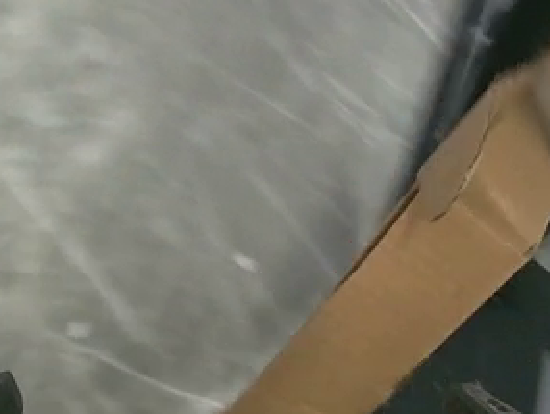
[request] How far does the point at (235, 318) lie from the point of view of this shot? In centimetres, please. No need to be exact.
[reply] 41
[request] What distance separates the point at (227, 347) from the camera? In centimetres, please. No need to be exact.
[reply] 39
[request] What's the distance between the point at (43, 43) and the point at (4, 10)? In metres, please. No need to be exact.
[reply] 0.03
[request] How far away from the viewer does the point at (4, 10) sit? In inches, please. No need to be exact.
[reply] 17
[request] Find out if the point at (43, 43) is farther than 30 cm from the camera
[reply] yes
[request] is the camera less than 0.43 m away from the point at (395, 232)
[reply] yes
